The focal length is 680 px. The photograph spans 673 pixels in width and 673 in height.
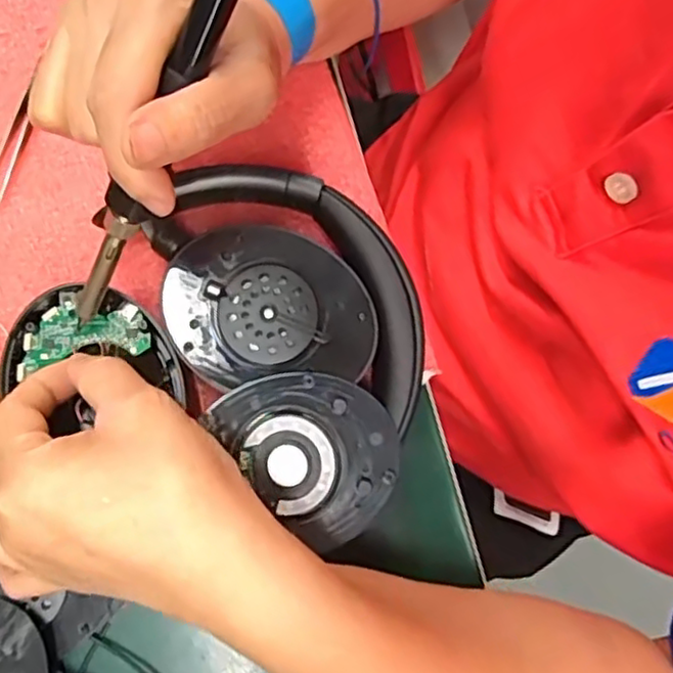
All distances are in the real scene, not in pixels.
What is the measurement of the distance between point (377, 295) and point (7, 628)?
0.203 metres

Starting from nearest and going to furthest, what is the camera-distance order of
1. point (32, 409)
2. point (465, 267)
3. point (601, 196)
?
point (32, 409) < point (601, 196) < point (465, 267)

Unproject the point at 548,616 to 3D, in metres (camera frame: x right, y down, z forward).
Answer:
(0.081, 0.108, 0.292)

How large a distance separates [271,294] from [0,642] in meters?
0.177

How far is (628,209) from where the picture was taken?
10.30 inches

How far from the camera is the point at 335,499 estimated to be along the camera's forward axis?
275mm

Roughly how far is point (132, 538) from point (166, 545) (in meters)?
0.011

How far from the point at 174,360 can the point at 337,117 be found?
142mm

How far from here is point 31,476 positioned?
212 millimetres

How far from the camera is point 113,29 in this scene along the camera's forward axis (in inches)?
8.06

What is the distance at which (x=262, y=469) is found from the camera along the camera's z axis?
0.897ft

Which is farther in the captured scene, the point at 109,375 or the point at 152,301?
the point at 152,301

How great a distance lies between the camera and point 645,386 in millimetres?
253

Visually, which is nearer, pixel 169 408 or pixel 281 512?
pixel 169 408

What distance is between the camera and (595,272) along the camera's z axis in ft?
0.917

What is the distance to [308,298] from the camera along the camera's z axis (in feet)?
0.930

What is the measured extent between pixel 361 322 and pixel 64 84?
0.148m

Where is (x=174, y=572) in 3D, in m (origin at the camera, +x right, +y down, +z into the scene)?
(-0.051, 0.072, 0.215)

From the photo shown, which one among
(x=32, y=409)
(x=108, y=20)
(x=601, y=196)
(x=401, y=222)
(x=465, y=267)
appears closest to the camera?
(x=108, y=20)

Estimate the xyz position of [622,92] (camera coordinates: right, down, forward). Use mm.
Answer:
(105, -92, 262)

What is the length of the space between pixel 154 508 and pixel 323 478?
0.267ft

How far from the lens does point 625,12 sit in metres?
0.253

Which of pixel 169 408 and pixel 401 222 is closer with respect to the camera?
pixel 169 408
